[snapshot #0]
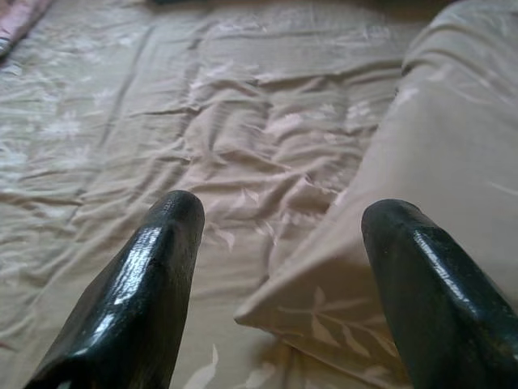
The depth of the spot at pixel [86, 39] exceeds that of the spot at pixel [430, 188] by 523 mm.
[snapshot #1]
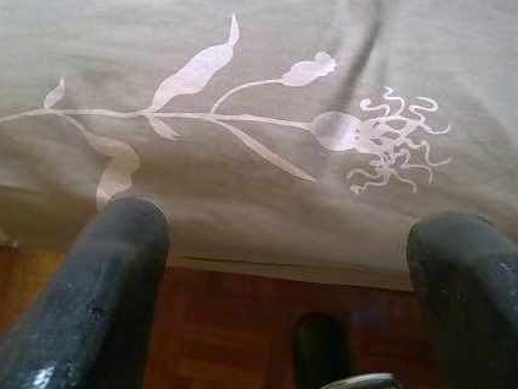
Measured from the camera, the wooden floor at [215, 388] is 684 mm away.
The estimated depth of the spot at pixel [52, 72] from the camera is 298 mm.
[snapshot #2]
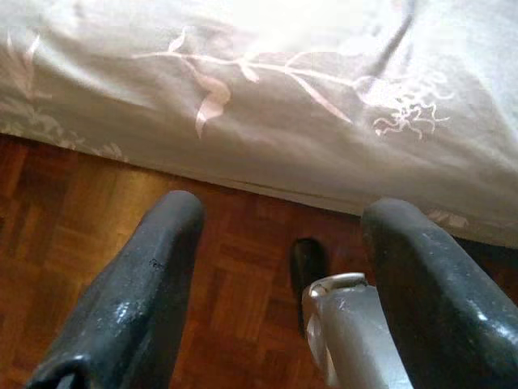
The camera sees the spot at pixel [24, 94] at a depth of 332 mm.
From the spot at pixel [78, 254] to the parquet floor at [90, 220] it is 82 mm.
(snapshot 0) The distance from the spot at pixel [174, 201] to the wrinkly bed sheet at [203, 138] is 486 mm.
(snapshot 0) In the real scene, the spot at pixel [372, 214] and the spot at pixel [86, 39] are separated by 970 mm, point to point.
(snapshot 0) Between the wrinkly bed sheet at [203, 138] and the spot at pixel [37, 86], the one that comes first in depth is the wrinkly bed sheet at [203, 138].
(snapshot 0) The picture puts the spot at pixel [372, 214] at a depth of 99 mm.
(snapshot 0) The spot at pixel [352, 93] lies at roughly 610 mm from the camera.
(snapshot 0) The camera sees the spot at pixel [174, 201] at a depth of 91 mm.
